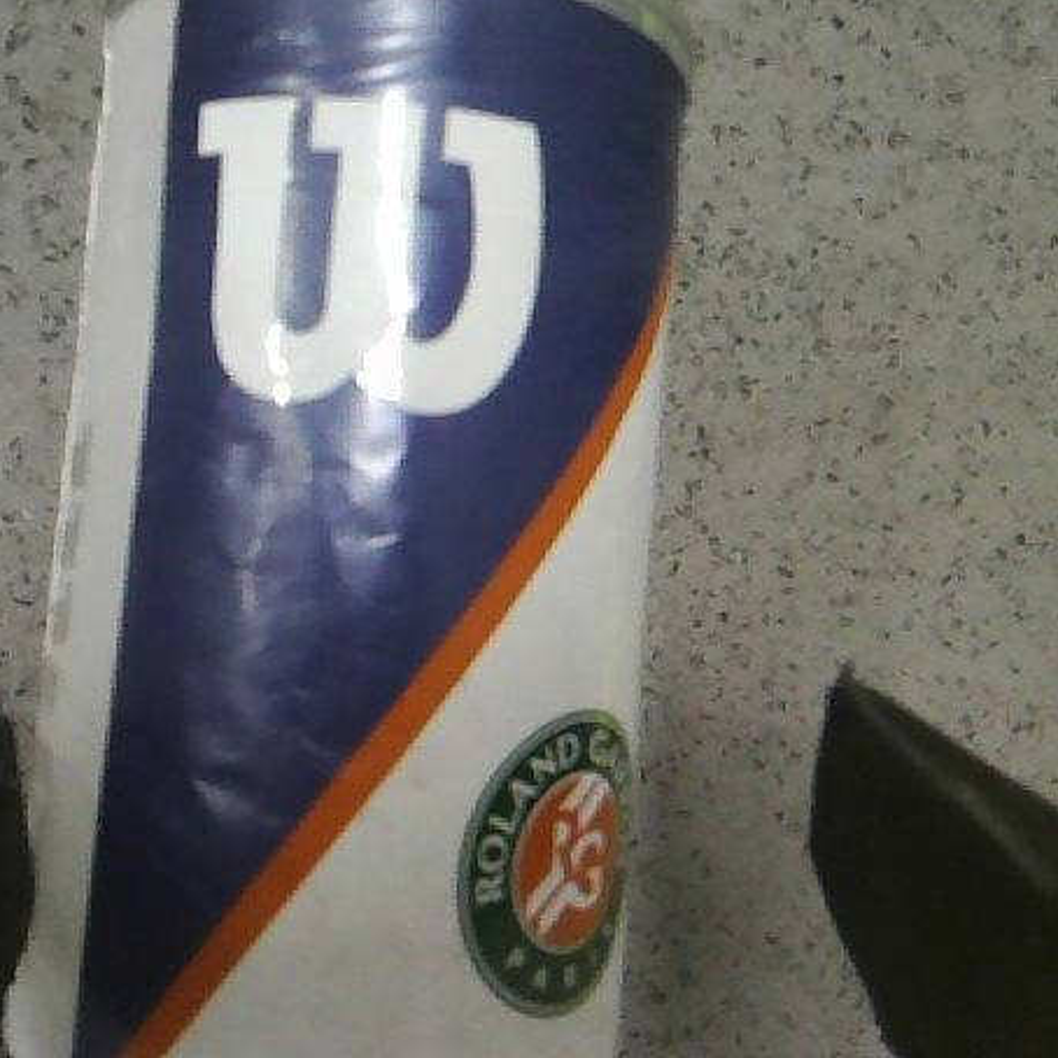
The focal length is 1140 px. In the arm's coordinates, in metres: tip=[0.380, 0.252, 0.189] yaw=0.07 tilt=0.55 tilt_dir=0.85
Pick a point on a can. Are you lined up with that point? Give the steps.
Can: at (332, 777)
Where the gripper would land: (429, 786)
Gap right in the image ≈ -0.018 m
Gap up in the image ≈ 0.007 m
Image right, in the arm's axes = (cos(yaw), sin(yaw)) = (cos(0.07), sin(0.07)) = (0.998, 0.070)
Image up, in the arm's axes = (-sin(yaw), cos(yaw)) = (-0.070, 0.998)
Move = gap right × image right + gap up × image up = -0.018 × (0.998, 0.070) + 0.007 × (-0.070, 0.998) = (-0.018, 0.006) m
Goal = tip + move = (0.380, 0.252) + (-0.018, 0.006) = (0.362, 0.258) m
Distance to move = √((-0.018)² + 0.006²) = 0.019 m
Lined up (within 0.02 m)? 0.019 < 0.02, so yes
